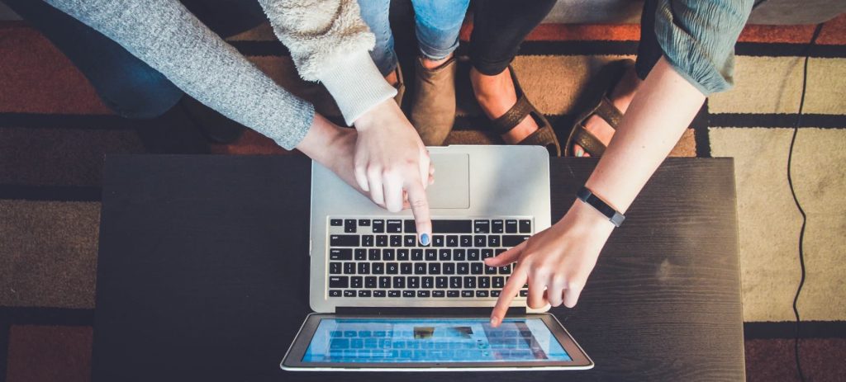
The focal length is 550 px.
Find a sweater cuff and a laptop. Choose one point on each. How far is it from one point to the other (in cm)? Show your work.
Sweater cuff: at (356, 85), depth: about 64.5 cm
Laptop: at (432, 275), depth: about 70.0 cm
Gap in the image plane: about 24.7 cm
Depth gap = 70.0 - 64.5 = 5.5 cm
Distance = sqrt(gap in the image plane^2 + depth gap^2) = sqrt(24.7^2 + 5.5^2) = 25.3 cm
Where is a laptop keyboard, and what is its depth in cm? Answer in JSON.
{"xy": [416, 263], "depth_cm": 70.0}
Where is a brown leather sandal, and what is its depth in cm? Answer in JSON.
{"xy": [598, 109], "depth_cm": 110.4}
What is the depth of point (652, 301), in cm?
70.1
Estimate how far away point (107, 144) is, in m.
1.188
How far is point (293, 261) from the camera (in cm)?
70.7
